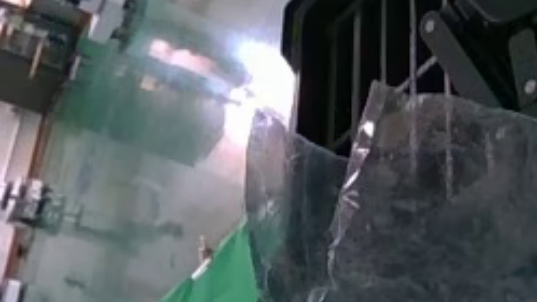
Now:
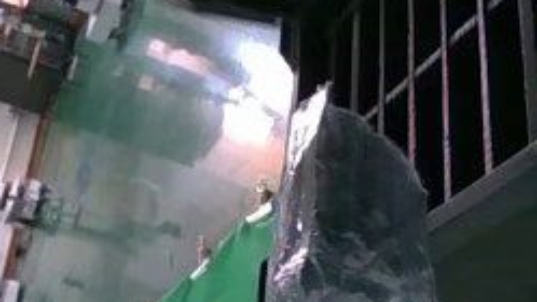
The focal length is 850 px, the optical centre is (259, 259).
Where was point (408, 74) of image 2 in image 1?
[410, 74]
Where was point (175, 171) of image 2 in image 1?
[177, 171]
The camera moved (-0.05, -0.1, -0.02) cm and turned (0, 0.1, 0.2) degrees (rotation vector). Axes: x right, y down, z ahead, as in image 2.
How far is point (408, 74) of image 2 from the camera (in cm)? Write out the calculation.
Match in image 1: (410, 74)
Lens distortion: small
With the camera's turn undone = (410, 74) rotated by (0, -0.1, -0.2) degrees = (408, 74)
Parallax in x = 408 − 408 = 0 px, too small to triangulate
Estimated depth ≈ 62.6 cm
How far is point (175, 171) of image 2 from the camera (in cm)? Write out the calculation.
Match in image 1: (177, 171)
Lens distortion: small
With the camera's turn undone = (177, 171) rotated by (0, -0.1, -0.2) degrees = (175, 171)
Parallax in x = 175 − 175 = 0 px, too small to triangulate
Estimated depth ≈ 435.6 cm
